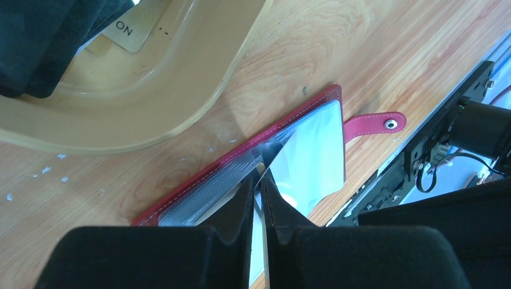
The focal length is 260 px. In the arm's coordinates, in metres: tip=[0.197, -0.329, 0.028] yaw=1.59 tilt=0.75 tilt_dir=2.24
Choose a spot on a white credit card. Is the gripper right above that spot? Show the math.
White credit card: at (128, 31)
Where the gripper would land: (243, 167)
Offset right in the image ≈ -0.053 m
Offset up in the image ≈ 0.078 m
Image right, in the arm's axes = (cos(yaw), sin(yaw)) = (cos(1.59), sin(1.59)) = (-0.019, 1.000)
Image up, in the arm's axes = (-sin(yaw), cos(yaw)) = (-1.000, -0.019)
Move = offset right · image right + offset up · image up = -0.053 · (-0.019, 1.000) + 0.078 · (-1.000, -0.019) = (-0.077, -0.054) m
Target = tip + move = (0.197, -0.329) + (-0.077, -0.054) = (0.120, -0.383) m
Length of the move = √((-0.077)² + (-0.054)²) = 0.094 m
Lined up (within 0.02 m)? 0.094 ≥ 0.02, so no
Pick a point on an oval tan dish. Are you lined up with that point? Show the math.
Oval tan dish: at (128, 99)
Where the gripper would land: (243, 167)
Offset right in the image ≈ -0.057 m
Offset up in the image ≈ 0.053 m
Image right, in the arm's axes = (cos(yaw), sin(yaw)) = (cos(1.59), sin(1.59)) = (-0.019, 1.000)
Image up, in the arm's axes = (-sin(yaw), cos(yaw)) = (-1.000, -0.019)
Move = offset right · image right + offset up · image up = -0.057 · (-0.019, 1.000) + 0.053 · (-1.000, -0.019) = (-0.052, -0.058) m
Target = tip + move = (0.197, -0.329) + (-0.052, -0.058) = (0.145, -0.387) m
Length of the move = √((-0.052)² + (-0.058)²) = 0.078 m
Lined up (within 0.02 m)? 0.078 ≥ 0.02, so no
